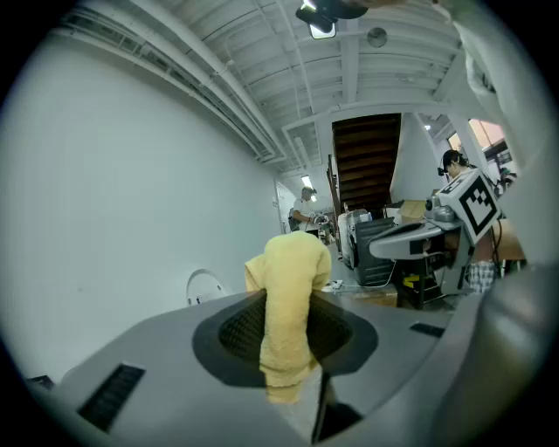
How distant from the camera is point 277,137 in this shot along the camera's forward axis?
1677 mm

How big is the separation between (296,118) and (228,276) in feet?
7.466

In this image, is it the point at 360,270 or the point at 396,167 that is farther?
the point at 396,167

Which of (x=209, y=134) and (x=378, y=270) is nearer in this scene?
(x=209, y=134)

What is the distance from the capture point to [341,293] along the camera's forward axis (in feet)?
4.738

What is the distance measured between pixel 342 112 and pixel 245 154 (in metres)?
1.481

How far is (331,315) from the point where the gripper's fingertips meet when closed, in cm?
4.7

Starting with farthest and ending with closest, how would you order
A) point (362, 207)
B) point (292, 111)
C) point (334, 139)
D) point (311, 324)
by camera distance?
point (362, 207) > point (334, 139) > point (292, 111) > point (311, 324)

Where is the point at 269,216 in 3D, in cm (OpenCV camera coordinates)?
(-18.9, -14.9, 223.7)

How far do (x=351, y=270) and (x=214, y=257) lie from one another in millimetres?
2212

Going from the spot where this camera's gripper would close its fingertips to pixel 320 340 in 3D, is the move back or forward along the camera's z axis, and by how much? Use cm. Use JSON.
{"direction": "back", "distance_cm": 3.2}

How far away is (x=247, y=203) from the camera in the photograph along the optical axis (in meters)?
1.672

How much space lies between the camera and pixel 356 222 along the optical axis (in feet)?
6.124

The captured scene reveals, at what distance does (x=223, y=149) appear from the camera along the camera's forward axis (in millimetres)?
1348

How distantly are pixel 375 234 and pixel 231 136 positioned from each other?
2.228m

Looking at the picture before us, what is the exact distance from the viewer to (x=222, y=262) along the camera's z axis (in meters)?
1.098

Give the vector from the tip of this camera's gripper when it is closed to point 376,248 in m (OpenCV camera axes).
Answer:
(0.136, -0.018, 0.062)

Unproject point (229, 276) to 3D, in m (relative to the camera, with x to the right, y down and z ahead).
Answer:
(-0.477, 0.482, 1.138)

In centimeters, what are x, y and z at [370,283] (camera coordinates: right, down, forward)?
(113.5, 73.8, 138.9)

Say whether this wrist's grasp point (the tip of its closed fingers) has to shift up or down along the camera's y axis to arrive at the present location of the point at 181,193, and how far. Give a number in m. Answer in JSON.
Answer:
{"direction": "up", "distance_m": 0.287}

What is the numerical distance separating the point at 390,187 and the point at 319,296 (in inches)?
140.80

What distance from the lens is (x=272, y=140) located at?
1764mm

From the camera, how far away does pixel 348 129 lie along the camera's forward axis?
1.665 meters

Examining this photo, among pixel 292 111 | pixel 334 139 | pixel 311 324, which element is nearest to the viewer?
pixel 311 324

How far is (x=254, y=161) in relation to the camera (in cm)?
204.9

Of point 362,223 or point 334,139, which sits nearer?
point 362,223

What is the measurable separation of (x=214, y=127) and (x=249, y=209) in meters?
1.106
